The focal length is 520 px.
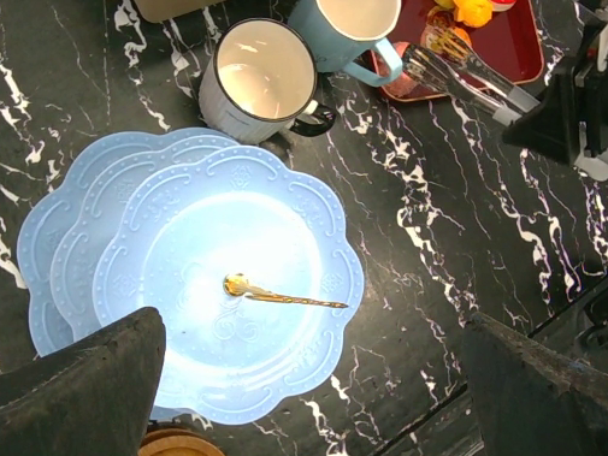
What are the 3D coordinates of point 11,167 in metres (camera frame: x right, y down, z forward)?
(-0.250, -0.051, 0.453)

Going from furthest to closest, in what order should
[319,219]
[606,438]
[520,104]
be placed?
[520,104], [319,219], [606,438]

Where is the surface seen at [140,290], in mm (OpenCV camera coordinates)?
(-87, 33, 277)

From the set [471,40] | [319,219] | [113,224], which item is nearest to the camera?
[113,224]

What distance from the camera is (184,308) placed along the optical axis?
0.290 m

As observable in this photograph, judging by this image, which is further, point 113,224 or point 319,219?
point 319,219

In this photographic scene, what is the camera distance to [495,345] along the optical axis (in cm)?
11.8

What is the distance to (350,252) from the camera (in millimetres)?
329

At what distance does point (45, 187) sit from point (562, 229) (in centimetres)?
59.8

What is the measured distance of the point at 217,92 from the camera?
439mm

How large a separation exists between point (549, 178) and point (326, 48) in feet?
1.178

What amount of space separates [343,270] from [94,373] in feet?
0.760

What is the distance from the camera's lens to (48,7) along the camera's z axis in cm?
47.6

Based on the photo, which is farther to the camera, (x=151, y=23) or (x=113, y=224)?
(x=151, y=23)

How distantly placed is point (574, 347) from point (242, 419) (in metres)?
0.531

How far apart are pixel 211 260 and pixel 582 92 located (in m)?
0.340

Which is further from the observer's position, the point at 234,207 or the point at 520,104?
the point at 520,104

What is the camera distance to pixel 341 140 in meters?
0.564

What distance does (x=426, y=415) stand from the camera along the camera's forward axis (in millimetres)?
574

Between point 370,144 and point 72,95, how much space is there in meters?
0.298

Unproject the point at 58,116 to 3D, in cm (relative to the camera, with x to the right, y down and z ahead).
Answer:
(-21.7, -9.9, 47.1)

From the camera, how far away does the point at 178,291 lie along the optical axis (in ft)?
0.950

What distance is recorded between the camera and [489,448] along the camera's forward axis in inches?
4.79
